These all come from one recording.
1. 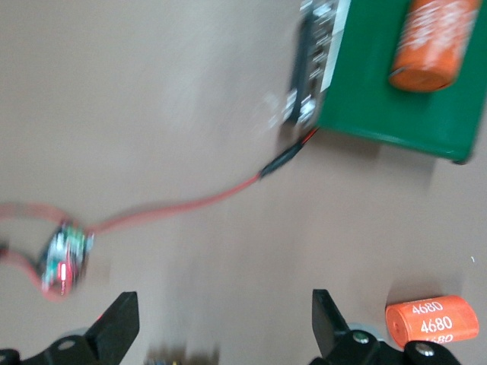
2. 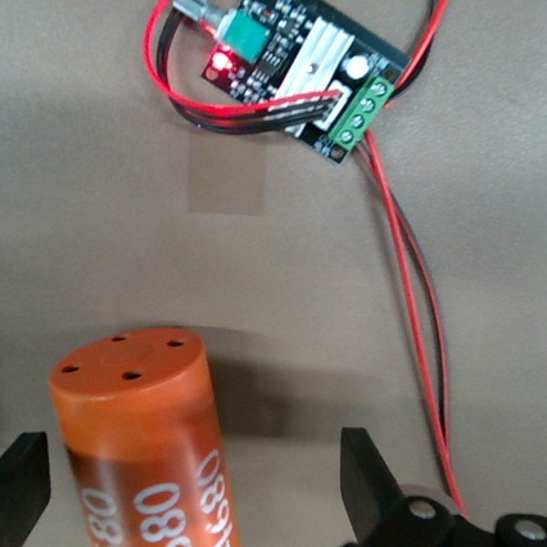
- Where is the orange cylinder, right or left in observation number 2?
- Left
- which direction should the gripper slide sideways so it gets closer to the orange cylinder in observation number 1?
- Right
